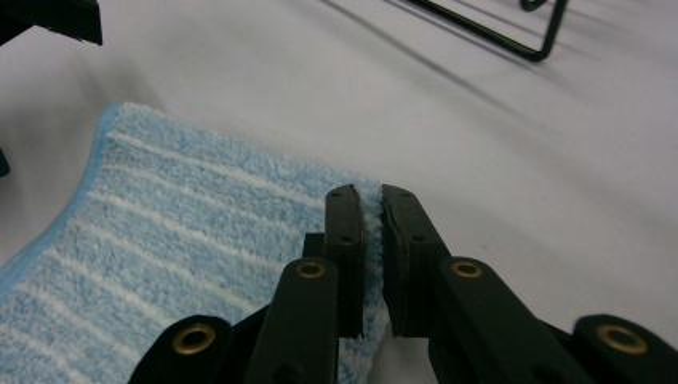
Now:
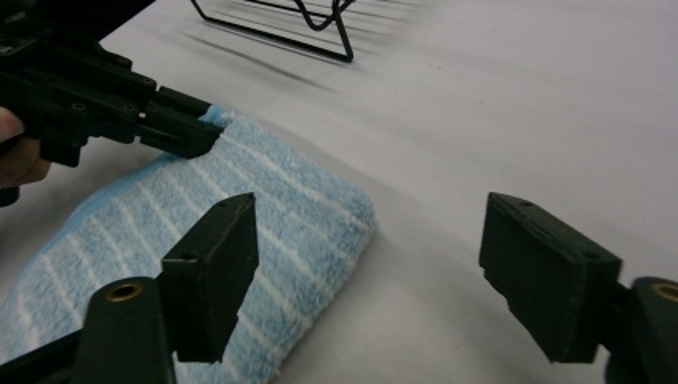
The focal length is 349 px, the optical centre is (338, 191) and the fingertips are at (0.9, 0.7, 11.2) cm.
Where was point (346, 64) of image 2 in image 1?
[530, 65]
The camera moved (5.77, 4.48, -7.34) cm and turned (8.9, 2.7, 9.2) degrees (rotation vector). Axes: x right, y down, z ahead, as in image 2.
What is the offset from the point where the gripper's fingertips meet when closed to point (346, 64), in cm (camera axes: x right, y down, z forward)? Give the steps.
Match in image 1: (530, 65)
Lens distortion: small
Without the rotation = (530, 65) rotated by (-8.9, -2.7, -9.2) degrees = (484, 100)
Disparity in x = 484 - 346 = 138 px
Pixels from centre = 484 - 338 = 146 px
Depth = (focal length × move right - pixels from centre × move ahead) / disparity = (349 × 5.77 - 146 × (-7.34)) / 138 = (2013.73 - (-1071.64)) / 138 = 3085.37 / 138 = 22.4 cm
Right of the camera = (x - centre x) × depth / focal length = (346 - 338) × 22.4 / 349 = 0.5 cm
Down from the camera = (y - centre y) × depth / focal length = (64 - 191) × 22.4 / 349 = -8.2 cm
From the fingertips = (right, down, depth) - fingertips = (0.5, -8.2, 22.4) - (0.9, 0.7, 11.2) = (-0.4, -8.9, 11.2) cm
Between the fingers? no
